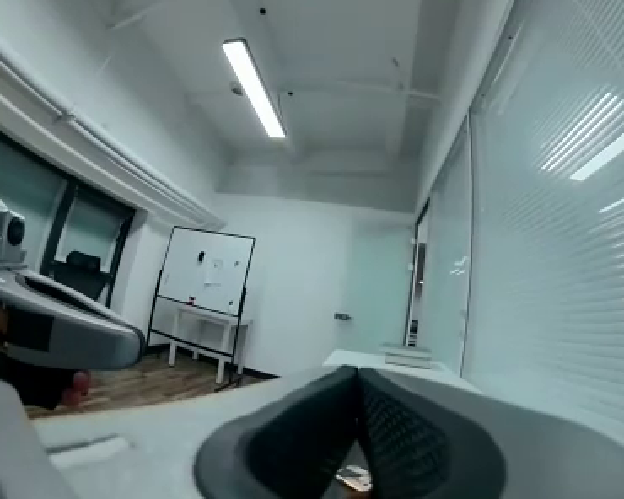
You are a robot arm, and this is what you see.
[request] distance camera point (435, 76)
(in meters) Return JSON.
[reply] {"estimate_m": 2.140}
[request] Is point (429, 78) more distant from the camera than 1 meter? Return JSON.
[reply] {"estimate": true}
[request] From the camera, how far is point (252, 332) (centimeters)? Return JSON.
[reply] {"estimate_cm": 334.9}
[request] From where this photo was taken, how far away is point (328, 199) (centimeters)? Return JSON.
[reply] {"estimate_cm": 357.8}
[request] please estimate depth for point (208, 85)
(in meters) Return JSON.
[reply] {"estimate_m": 2.760}
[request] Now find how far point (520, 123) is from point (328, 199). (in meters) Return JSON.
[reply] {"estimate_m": 2.950}
